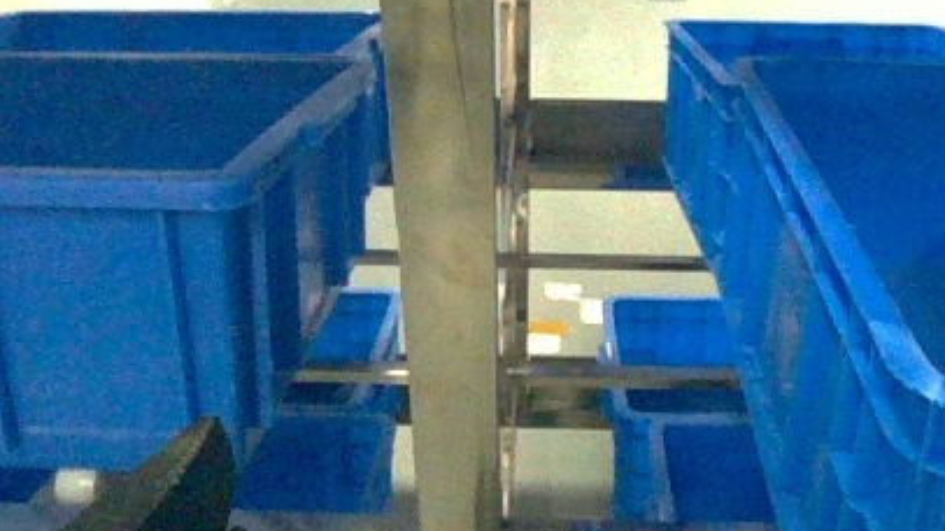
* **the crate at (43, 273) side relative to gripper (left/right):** Left
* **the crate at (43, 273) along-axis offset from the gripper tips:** 0.313 metres
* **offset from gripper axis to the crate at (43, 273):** Left 0.255 metres; down 0.193 metres
